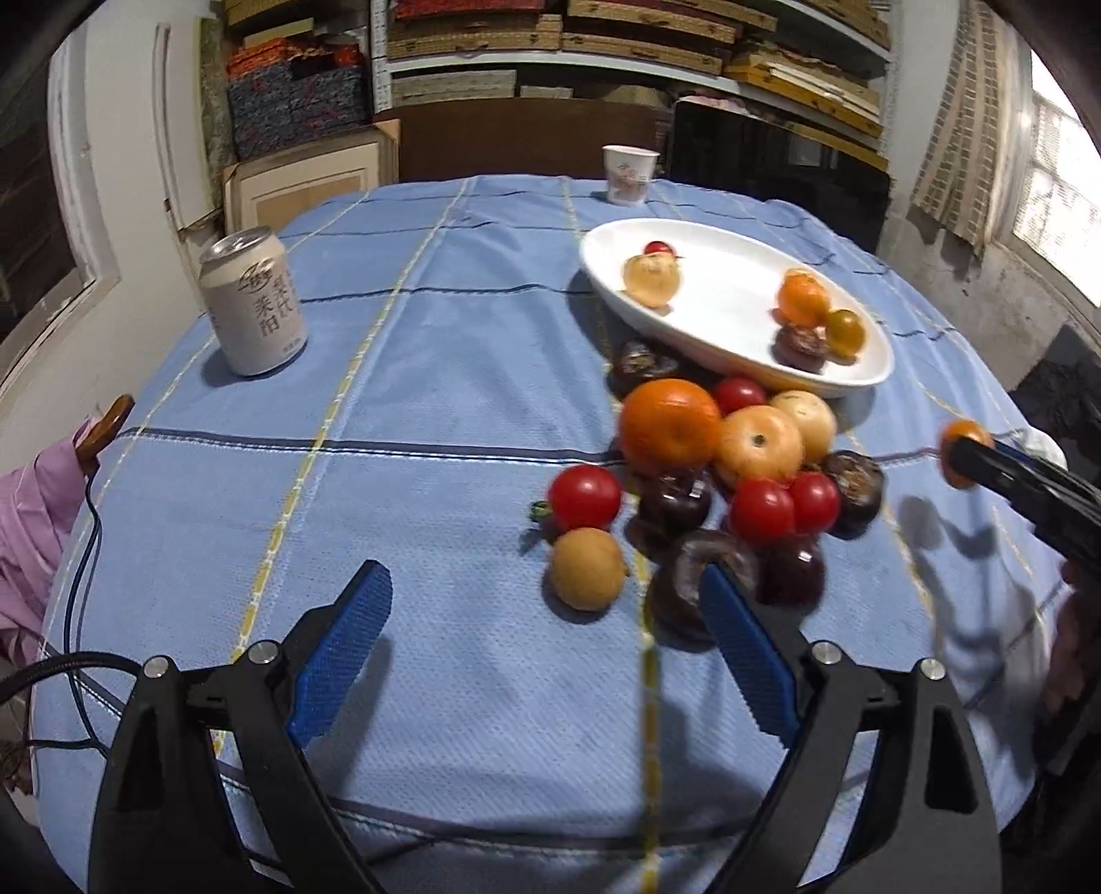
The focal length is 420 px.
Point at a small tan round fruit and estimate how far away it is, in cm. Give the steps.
Position in the image: (586, 560)
Edges: (550, 560), (624, 578)
Size in pixels = √((624 - 550)² + (578 - 560)²) = 76 px
Actual size ≈ 2.6 cm
Distance from the camera = focal length · actual size / size in pixels = 420 · 2.6 / 76 = 14.4 cm
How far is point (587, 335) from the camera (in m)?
0.266
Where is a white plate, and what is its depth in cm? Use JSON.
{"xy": [720, 321], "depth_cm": 28.0}
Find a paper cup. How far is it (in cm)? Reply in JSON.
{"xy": [628, 166], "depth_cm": 45.8}
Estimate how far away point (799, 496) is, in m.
0.158
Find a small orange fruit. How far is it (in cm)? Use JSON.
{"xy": [671, 420], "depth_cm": 16.6}
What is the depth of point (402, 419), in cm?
21.1
